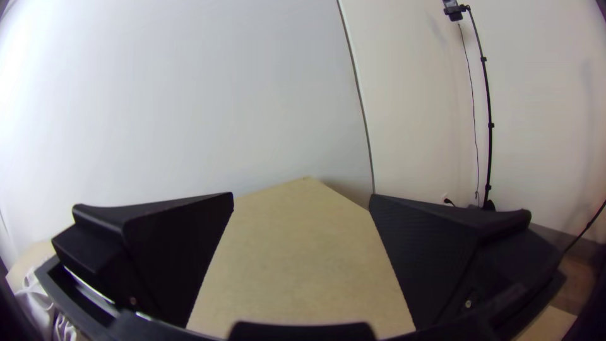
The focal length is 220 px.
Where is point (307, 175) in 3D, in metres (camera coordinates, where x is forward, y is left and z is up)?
(0.665, -0.018, -0.098)

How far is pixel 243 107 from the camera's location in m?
0.572

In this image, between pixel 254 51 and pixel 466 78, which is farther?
pixel 466 78

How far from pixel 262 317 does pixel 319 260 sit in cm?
11.4

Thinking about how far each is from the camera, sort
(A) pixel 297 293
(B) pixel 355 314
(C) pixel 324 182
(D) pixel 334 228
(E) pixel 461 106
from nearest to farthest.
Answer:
(B) pixel 355 314 → (A) pixel 297 293 → (D) pixel 334 228 → (C) pixel 324 182 → (E) pixel 461 106

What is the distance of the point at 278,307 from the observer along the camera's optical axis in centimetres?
19.1

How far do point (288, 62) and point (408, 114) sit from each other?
0.537 metres

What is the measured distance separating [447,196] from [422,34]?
0.891 meters

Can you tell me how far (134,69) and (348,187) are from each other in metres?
0.771

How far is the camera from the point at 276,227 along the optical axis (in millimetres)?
373

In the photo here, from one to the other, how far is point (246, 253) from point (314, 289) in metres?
0.138

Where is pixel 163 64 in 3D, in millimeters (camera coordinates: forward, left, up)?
(472, 376, 217)

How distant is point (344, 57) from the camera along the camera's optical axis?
67.2cm

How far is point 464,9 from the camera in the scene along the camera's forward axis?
641 millimetres

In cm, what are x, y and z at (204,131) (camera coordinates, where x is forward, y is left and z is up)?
(53.8, 26.1, 3.5)

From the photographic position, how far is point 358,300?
181 mm

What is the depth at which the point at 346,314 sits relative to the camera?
0.545 ft

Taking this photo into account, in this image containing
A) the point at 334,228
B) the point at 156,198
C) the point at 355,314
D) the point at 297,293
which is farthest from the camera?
the point at 156,198

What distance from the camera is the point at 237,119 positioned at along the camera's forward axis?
56.9cm

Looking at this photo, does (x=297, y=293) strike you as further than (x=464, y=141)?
No

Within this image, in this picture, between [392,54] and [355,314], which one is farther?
[392,54]

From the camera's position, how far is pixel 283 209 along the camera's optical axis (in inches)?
17.09

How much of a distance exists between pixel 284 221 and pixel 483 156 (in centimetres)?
124.2
